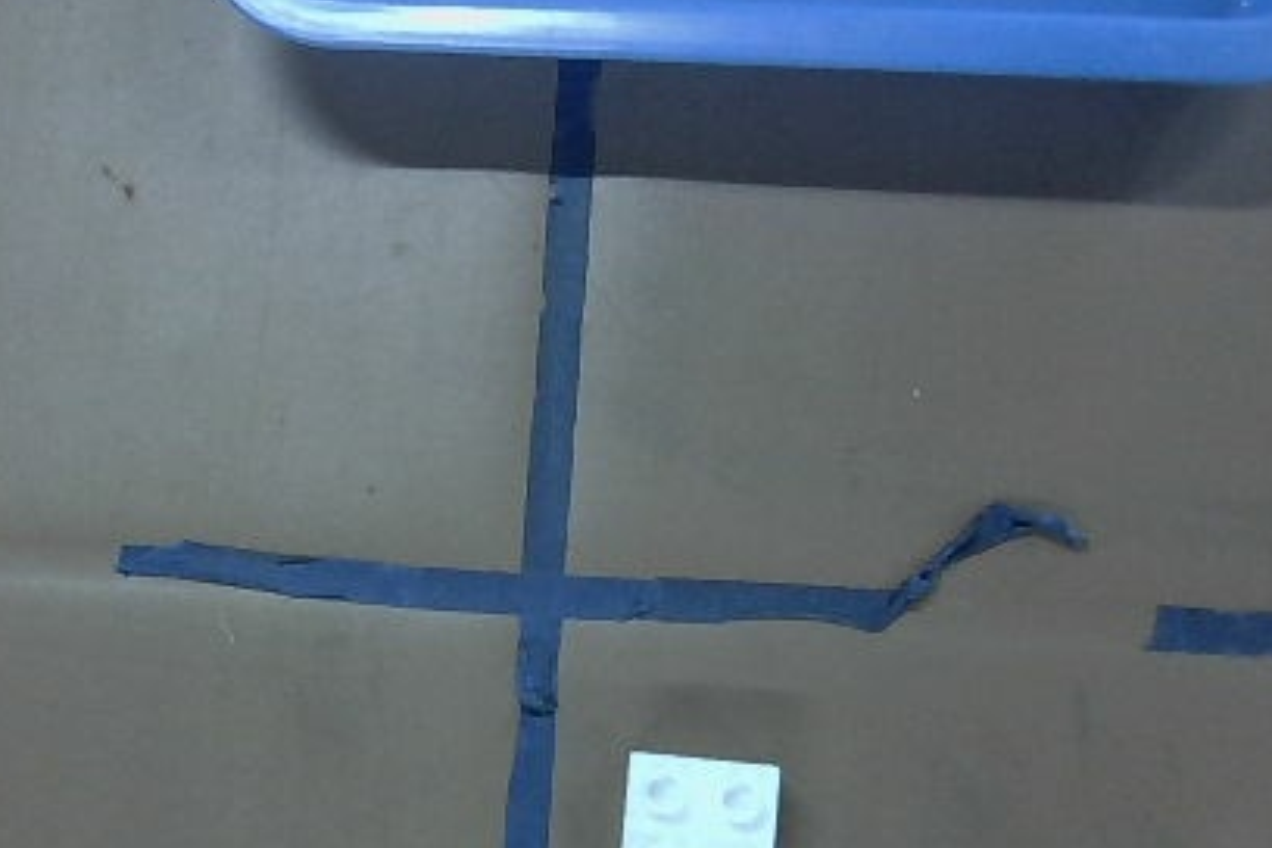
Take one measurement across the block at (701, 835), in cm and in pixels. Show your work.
True size ~ 3.1 cm
Endpoints: (625, 827), (774, 843)
Size in pixels = sqrt((774 - 625)**2 + (843 - 827)**2) = 150 px
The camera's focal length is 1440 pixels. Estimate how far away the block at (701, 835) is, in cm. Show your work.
Distance = focal length * true size / size in pixels = 1440 * 3.1 / 150 = 29.8 cm
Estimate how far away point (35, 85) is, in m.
0.363
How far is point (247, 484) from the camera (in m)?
0.344
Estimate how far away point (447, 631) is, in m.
0.334
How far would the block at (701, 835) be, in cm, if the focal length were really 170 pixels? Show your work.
Distance = focal length * true size / size in pixels = 170 * 3.1 / 150 = 3.5 cm
